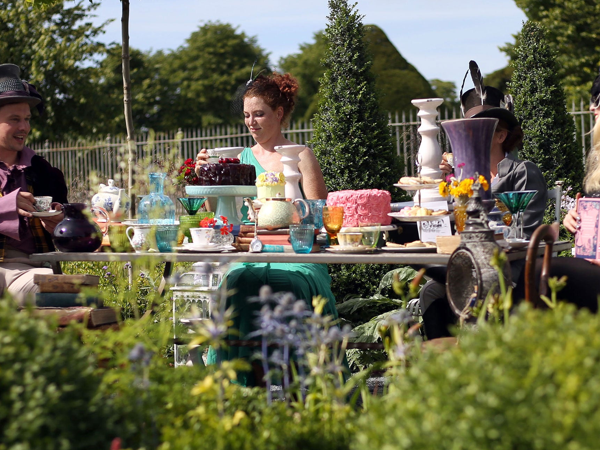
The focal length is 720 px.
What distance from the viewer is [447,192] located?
2.79 m

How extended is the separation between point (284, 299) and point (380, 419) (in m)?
0.53

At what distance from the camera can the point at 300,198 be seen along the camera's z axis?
341 centimetres

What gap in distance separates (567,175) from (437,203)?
6233 millimetres

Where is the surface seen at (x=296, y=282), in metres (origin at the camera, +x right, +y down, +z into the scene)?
(-0.02, 0.30, 3.78)

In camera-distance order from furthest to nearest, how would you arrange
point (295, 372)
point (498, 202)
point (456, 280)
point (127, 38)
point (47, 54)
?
point (47, 54)
point (127, 38)
point (498, 202)
point (456, 280)
point (295, 372)

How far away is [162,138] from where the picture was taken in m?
14.8

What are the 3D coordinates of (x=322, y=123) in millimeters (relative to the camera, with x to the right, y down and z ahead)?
(219, -970, 6921)

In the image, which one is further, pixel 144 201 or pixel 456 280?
pixel 144 201

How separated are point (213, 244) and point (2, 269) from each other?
1.32m

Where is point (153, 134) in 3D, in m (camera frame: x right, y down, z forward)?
(-0.66, -0.41, 3.28)

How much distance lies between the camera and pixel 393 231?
134 inches

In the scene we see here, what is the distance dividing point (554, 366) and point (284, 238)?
6.24 feet

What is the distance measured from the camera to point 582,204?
8.99ft

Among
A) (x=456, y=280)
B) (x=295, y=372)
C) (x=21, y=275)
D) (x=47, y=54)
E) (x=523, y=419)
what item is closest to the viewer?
(x=523, y=419)

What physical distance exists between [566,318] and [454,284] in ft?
3.50

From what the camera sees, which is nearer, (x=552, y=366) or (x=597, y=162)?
(x=552, y=366)

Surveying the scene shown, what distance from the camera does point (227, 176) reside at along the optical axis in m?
3.27

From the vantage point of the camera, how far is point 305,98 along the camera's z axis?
120 ft

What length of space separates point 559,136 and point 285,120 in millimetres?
5048

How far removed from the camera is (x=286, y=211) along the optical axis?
3.13m

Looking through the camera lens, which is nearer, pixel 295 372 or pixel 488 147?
pixel 295 372

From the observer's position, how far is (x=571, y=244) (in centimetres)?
336
